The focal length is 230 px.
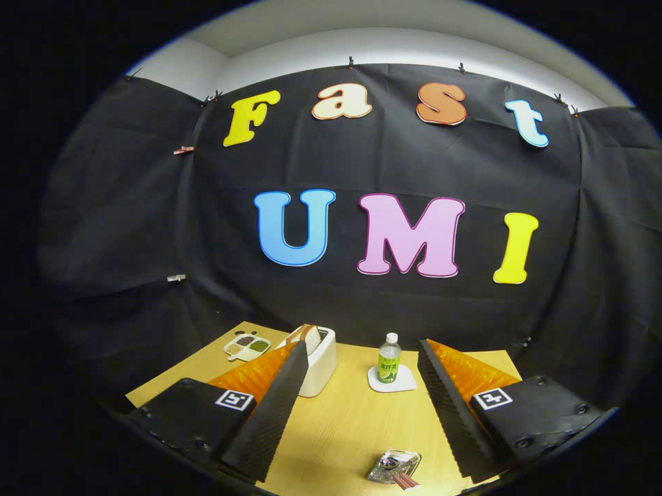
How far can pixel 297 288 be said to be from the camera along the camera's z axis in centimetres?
89.4

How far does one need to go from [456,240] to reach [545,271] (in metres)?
0.43

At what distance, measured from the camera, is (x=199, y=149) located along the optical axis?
981mm

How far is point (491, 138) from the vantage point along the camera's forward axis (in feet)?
1.91

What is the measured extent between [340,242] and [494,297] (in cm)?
63.1

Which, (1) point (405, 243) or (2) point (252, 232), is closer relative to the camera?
(1) point (405, 243)

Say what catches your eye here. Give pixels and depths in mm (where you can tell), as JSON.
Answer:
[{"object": "small shiny plate", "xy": [394, 465]}, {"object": "table", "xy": [347, 427]}, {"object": "bottle", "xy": [389, 358], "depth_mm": 509}]

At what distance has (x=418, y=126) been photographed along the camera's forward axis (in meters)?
0.66

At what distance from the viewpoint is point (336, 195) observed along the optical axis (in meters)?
0.79

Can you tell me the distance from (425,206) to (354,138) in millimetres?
382

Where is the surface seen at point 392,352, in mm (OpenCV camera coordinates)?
(152, 313, 515)

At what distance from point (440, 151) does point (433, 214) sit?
0.27m

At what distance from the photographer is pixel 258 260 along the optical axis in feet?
3.05

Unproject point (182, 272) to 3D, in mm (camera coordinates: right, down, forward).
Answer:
(-816, 137, 1031)

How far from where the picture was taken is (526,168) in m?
0.56

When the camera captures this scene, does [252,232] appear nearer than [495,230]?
No

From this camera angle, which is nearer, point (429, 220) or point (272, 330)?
point (429, 220)

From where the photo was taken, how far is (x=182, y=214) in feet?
3.39
